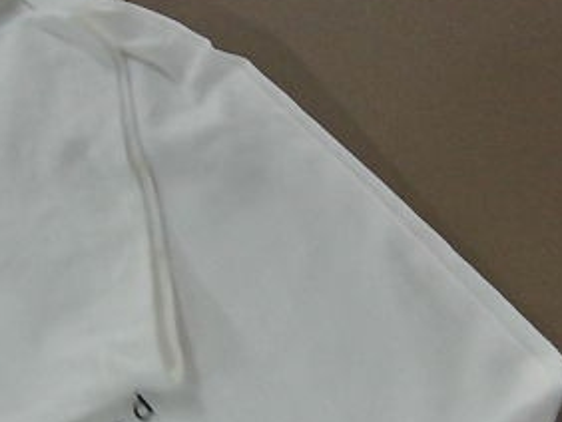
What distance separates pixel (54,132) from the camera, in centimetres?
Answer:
Roughly 31.3 cm.
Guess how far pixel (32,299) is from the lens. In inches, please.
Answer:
Roughly 12.5 in.
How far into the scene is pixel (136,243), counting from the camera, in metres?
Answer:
Roughly 0.302 m.
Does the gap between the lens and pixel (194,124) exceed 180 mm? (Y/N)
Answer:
Y.
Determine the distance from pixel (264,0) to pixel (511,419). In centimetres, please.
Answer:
Roughly 15.0 cm.
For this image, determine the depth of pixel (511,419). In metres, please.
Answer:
Roughly 0.253 m.
